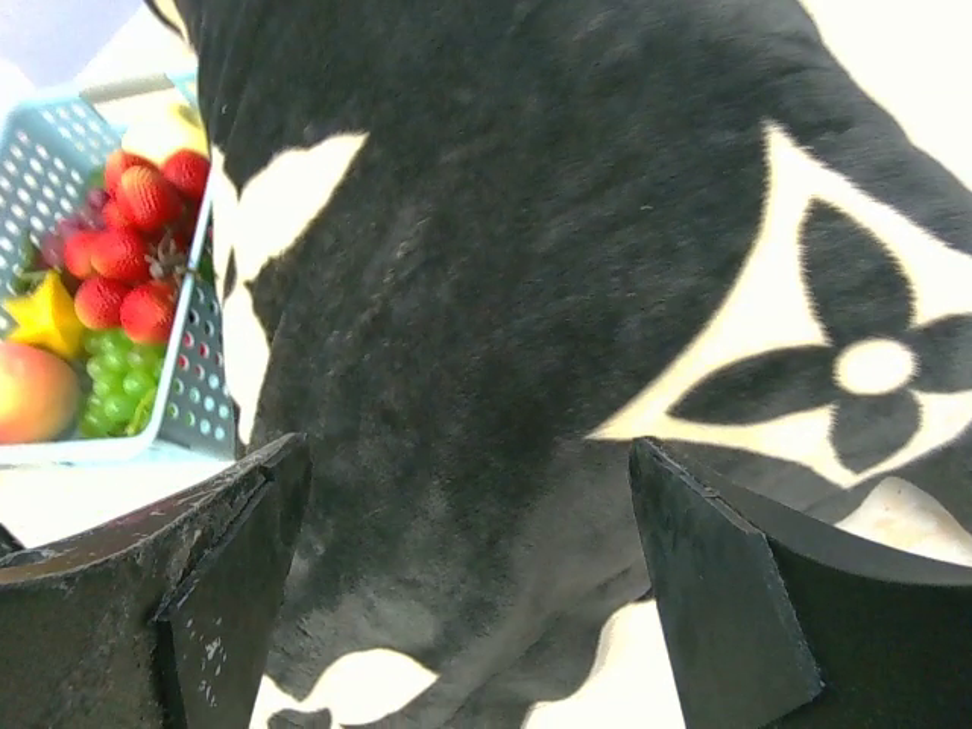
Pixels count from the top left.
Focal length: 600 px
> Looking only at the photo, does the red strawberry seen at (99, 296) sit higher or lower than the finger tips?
In the photo, the red strawberry seen at (99, 296) appears higher than the finger tips.
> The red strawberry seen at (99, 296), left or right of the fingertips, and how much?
For the red strawberry seen at (99, 296): 245 mm left.
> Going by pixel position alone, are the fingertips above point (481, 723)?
Yes.
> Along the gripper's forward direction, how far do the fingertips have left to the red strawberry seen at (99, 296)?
201 mm.
